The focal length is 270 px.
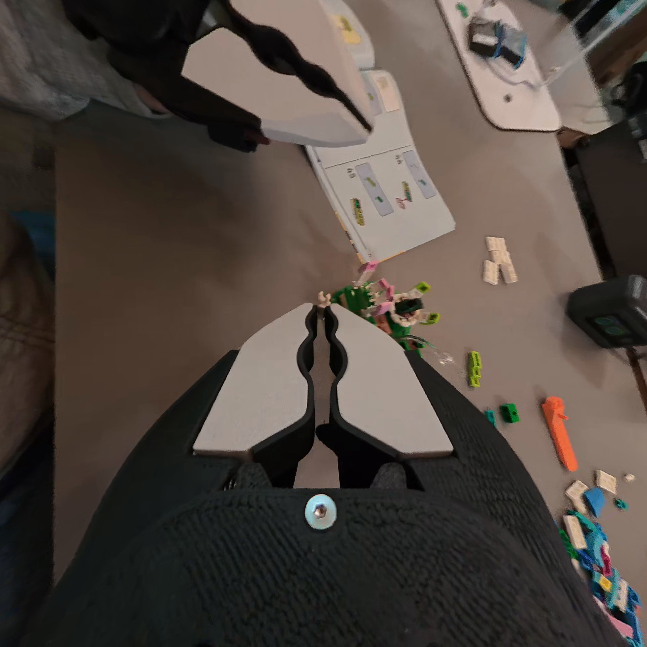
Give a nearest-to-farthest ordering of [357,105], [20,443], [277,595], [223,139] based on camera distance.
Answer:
[277,595] < [357,105] < [223,139] < [20,443]

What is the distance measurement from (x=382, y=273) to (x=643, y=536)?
1.321 ft

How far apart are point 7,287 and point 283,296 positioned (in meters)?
0.21

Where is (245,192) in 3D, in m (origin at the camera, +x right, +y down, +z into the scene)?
(-0.062, -0.105, 0.216)

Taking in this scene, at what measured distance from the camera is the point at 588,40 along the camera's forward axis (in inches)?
73.49

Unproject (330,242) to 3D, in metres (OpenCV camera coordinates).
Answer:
(0.006, -0.070, 0.234)

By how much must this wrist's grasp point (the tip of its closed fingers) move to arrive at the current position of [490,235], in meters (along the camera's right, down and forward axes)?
(0.190, -0.092, 0.164)

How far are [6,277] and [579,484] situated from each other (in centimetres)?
53.9

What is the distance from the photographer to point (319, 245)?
23.0cm

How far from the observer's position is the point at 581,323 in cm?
31.9

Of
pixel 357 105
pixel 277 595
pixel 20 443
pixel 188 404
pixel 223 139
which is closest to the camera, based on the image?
pixel 277 595

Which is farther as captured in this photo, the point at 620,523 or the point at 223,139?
the point at 620,523

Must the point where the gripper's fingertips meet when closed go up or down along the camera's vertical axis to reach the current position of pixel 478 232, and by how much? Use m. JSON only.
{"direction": "up", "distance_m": 0.094}

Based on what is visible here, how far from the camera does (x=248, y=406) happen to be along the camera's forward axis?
0.246 feet

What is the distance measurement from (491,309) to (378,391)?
0.863 ft

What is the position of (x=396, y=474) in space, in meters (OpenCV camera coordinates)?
(0.016, 0.033, 0.059)

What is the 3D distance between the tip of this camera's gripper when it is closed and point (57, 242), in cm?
17.0

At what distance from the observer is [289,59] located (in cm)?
13.5

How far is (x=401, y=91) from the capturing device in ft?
1.00

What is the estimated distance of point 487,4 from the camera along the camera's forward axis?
0.38 meters

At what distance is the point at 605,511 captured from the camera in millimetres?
281

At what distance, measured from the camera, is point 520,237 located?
326mm

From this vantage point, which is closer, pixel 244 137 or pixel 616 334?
pixel 244 137

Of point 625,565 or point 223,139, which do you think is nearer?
point 223,139

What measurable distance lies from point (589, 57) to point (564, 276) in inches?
107.85

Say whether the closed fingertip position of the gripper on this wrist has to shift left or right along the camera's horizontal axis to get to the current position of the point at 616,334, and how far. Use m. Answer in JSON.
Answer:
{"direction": "right", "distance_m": 0.331}

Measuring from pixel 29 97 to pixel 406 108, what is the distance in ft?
1.05
